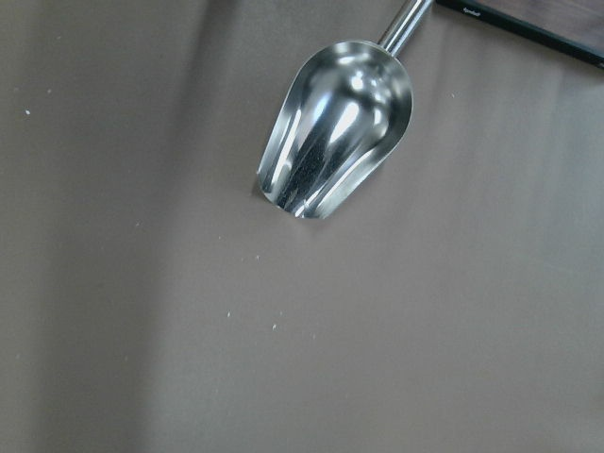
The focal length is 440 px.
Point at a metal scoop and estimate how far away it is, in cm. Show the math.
Location: (344, 113)
Opposite edges: (294, 214), (386, 30)
Size in pixels = √((386 − 294)² + (214 − 30)²) = 206 px
Actual size ≈ 17.8 cm
Depth = focal length × actual size ÷ size in pixels = 440 × 17.8 ÷ 206 = 38.0 cm
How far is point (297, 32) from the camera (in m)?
0.367
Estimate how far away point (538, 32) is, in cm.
39.7
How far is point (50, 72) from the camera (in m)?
0.339
